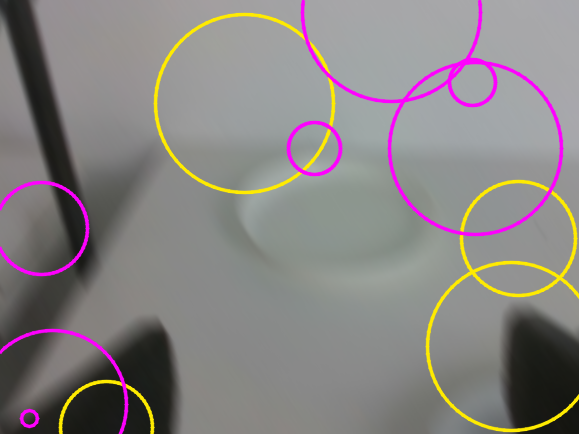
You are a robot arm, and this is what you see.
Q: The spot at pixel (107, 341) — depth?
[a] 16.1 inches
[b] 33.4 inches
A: a
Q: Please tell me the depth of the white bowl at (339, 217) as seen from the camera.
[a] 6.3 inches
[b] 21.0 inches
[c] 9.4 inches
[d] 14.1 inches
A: b
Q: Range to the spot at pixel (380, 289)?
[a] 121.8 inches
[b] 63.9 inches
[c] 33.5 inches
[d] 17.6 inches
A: d
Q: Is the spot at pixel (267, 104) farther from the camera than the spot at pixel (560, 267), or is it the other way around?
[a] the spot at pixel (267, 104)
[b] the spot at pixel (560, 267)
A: a
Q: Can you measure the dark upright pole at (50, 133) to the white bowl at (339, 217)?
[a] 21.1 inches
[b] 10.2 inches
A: b
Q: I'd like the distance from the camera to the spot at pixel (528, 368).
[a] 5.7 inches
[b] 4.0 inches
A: b
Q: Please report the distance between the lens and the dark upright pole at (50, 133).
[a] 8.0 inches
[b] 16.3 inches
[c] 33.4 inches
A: b
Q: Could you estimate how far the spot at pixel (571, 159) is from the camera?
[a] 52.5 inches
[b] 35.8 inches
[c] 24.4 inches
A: c
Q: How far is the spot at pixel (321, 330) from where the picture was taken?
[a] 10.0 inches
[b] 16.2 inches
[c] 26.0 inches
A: b
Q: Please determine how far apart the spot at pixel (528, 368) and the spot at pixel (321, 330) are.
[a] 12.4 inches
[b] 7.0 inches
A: a
